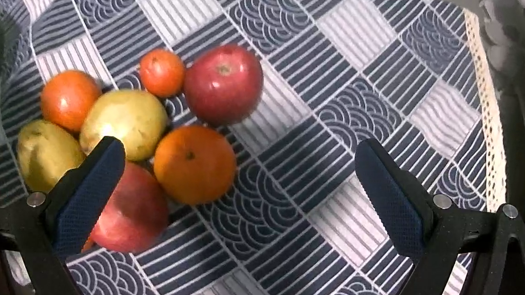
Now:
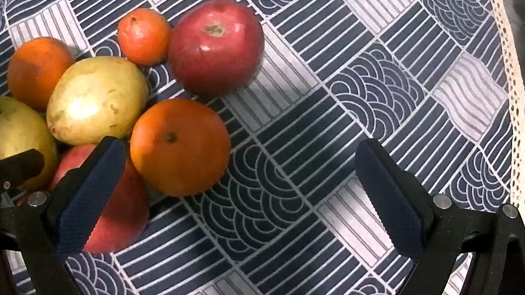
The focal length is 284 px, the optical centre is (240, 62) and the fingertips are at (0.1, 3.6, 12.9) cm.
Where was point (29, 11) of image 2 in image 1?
[54, 44]
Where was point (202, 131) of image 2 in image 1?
[214, 151]
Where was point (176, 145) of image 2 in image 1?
[191, 162]
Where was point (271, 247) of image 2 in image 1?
[271, 249]
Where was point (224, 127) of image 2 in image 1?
[231, 149]
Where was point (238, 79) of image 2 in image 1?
[242, 110]
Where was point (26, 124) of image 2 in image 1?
[62, 144]
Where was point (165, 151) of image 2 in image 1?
[182, 167]
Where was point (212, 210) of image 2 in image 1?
[220, 217]
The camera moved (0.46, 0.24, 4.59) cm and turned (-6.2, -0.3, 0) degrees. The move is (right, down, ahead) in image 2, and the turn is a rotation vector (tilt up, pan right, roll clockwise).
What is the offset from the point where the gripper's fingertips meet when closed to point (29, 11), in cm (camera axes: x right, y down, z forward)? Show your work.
In image 1: (54, 44)
Lens distortion: too large to triangulate
Depth ~ 23.6 cm
Right of the camera ~ -22.4 cm
Down from the camera ~ -5.4 cm
From the fingertips = (right, down, depth) - fingertips = (-22.4, -5.4, 23.6) - (0.1, 3.6, 12.9) = (-22.5, -9.0, 10.7) cm
Between the fingers? no
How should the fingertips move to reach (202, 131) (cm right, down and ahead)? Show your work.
In image 1: (214, 151)
Lens distortion: small
With the camera's turn undone = (214, 151) rotated by (6.2, 0.3, 0) degrees = (216, 118)
Parallax in x = 216 - 202 = 14 px
Pixels from centre = 216 - 240 = -24 px
Depth = (focal length * move right - pixels from centre * move ahead) / parallax = (284 * 0.46 - (-24) * 4.59) / 14 = (130.64 - (-110.16)) / 14 = 240.8 / 14 = 17.2 cm
Right of the camera = (x - centre x) * depth / focal length = (202 - 240) * 17.2 / 284 = -2.3 cm
Down from the camera = (y - centre y) * depth / focal length = (131 - 62) * 17.2 / 284 = 4.2 cm
From the fingertips = (right, down, depth) - fingertips = (-2.3, 4.2, 17.2) - (0.1, 3.6, 12.9) = (-2.4, 0.6, 4.3) cm
Between the fingers? no
